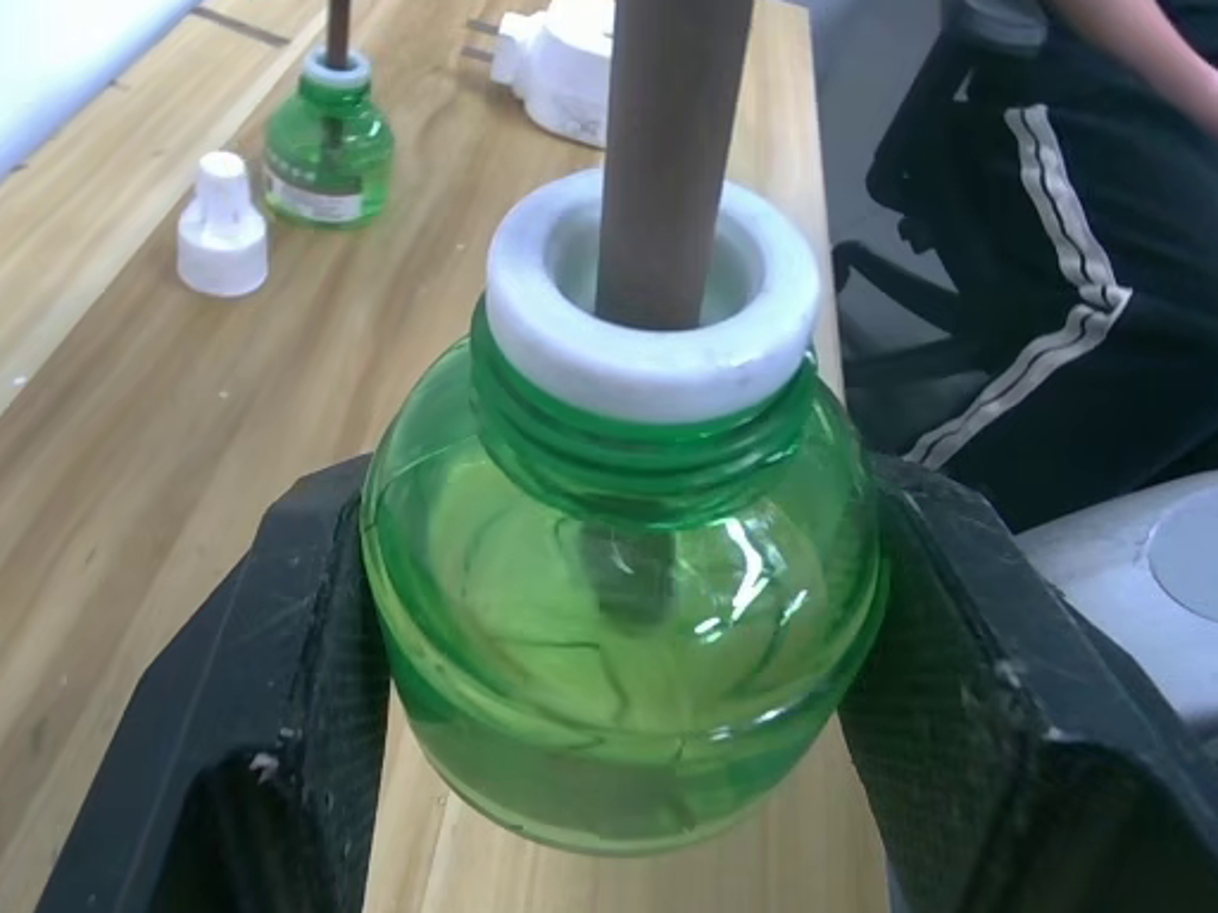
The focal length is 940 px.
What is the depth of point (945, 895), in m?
0.067
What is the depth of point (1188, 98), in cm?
82.8
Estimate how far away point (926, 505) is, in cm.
7.6
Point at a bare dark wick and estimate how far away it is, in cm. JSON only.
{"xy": [338, 24], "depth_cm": 27.2}
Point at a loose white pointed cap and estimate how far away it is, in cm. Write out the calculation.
Pixel: (222, 229)
Endpoints: (222, 150), (222, 296)
Apparent span = 296 - 150 = 146 px
Actual span ~ 4.0 cm
Distance = focal length * actual span / apparent span = 940 * 4.0 / 146 = 25.8 cm
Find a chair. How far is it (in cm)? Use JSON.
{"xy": [995, 8], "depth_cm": 82.3}
